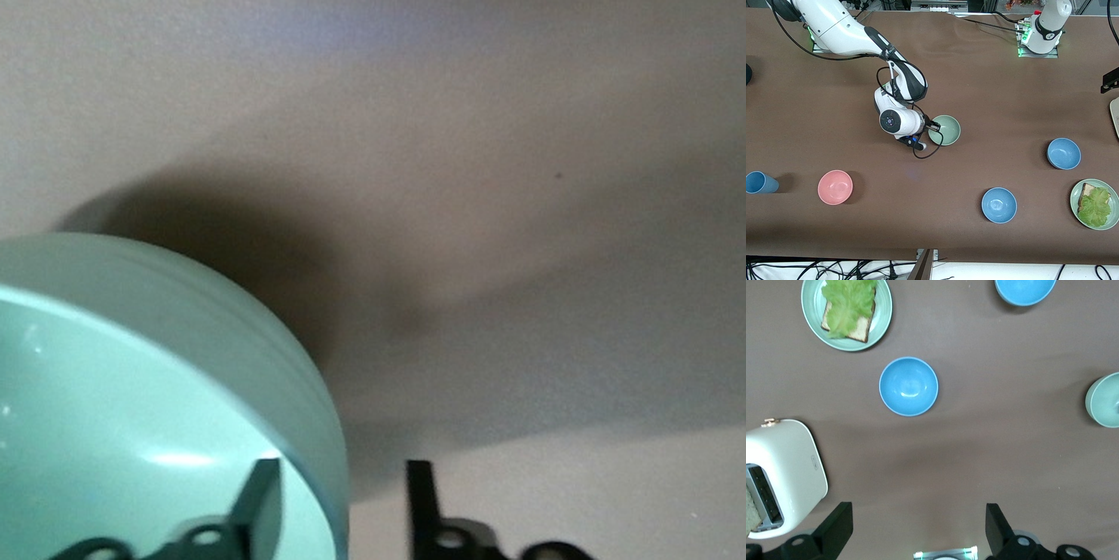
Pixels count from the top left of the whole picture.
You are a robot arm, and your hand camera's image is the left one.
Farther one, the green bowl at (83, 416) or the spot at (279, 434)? The green bowl at (83, 416)
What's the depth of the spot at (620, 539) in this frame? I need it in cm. Around 19.3 centimeters
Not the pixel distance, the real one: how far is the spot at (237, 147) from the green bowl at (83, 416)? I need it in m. Around 0.109 meters
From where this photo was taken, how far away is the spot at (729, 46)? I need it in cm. Around 10.9 centimeters
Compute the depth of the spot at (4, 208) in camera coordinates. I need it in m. Around 0.167 meters
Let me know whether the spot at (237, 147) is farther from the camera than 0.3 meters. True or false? False
